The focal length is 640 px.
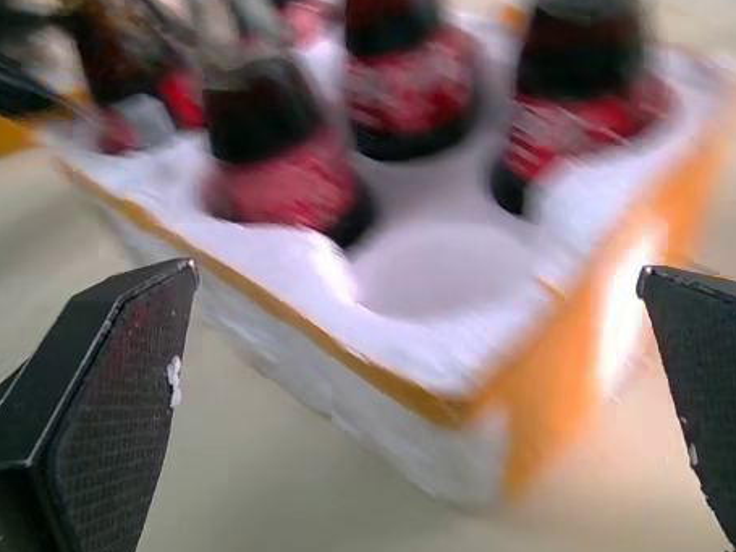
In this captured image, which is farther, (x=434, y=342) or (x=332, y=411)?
(x=332, y=411)

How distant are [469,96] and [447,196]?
0.141ft

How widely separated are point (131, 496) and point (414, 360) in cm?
9.4

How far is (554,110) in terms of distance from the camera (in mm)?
211

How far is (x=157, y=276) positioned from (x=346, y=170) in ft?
0.556

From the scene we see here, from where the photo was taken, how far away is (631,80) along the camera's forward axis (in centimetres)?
21.0

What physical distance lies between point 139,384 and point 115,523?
16mm

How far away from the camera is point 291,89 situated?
219 millimetres

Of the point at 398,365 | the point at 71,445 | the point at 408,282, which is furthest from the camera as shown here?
the point at 408,282

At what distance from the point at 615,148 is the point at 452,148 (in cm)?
6.7

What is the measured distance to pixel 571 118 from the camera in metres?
0.212

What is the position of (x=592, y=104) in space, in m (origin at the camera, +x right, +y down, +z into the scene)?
(0.073, -0.056, 0.209)

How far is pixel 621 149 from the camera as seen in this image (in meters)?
0.214

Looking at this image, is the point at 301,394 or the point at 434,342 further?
the point at 301,394

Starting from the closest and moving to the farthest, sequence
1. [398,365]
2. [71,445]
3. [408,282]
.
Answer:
1. [71,445]
2. [398,365]
3. [408,282]

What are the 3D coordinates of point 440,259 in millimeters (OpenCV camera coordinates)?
(25, -6, 225)

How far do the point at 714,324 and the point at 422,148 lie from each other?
184 mm

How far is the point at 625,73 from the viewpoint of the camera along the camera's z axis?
207 mm

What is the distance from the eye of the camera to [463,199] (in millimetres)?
244

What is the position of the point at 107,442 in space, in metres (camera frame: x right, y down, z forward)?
(-0.028, 0.018, 0.067)

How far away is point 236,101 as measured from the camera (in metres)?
0.210

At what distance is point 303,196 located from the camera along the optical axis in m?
0.234
